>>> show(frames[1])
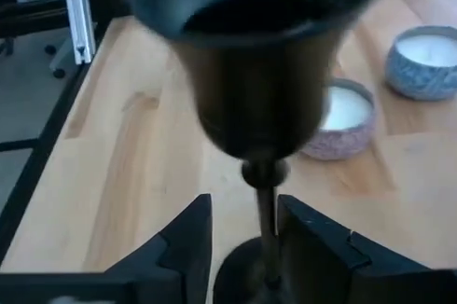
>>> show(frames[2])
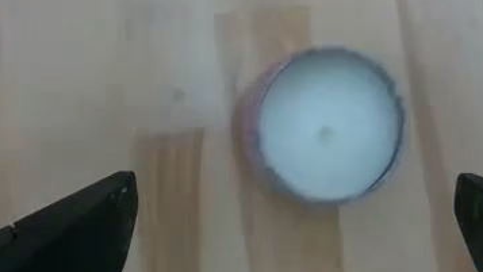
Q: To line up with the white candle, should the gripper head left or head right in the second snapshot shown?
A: Right
